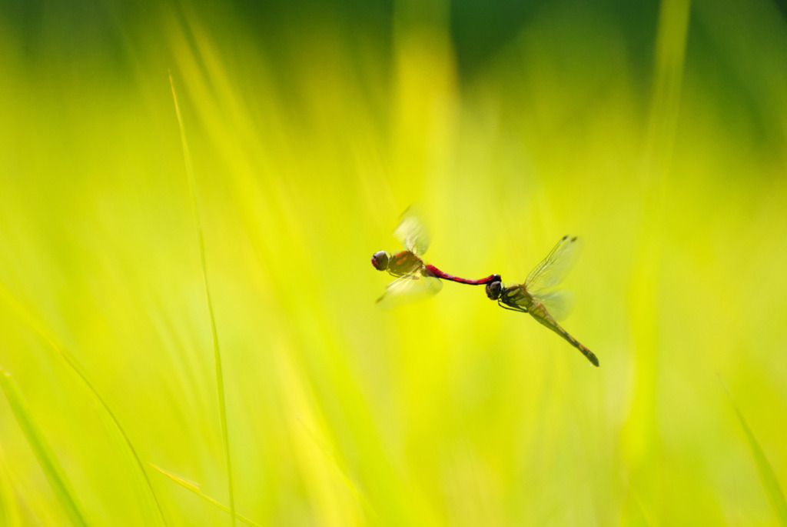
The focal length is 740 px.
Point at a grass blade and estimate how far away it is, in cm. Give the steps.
Position in the image: (210, 306)
Edge pixels: (169, 76), (232, 524)
Span in the image = √((232 - 169)² + (524 - 76)²) = 452 px
Physical span ≈ 10.5 cm
Depth = focal length × physical span / span in the image = 740 × 10.5 / 452 = 17.2 cm
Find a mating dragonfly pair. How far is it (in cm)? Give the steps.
Position in the image: (496, 290)
Edge pixels: (371, 257), (569, 298)
Span in the image = √((569 - 371)² + (298 - 257)²) = 202 px
Physical span ≈ 6.0 cm
Depth = focal length × physical span / span in the image = 740 × 6.0 / 202 = 22.0 cm
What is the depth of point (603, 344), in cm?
30.5
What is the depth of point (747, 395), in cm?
26.5
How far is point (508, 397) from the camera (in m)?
0.267
